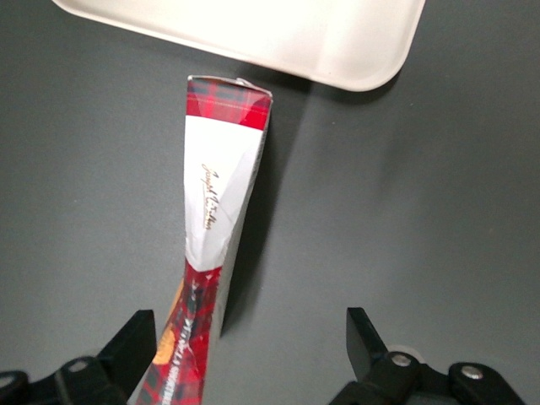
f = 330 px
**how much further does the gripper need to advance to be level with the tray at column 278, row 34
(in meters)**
0.096 metres

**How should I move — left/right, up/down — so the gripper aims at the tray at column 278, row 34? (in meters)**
0.017 metres right, 0.162 metres up

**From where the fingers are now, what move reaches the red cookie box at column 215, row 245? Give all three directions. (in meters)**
0.016 metres left, 0.034 metres up, 0.001 metres forward

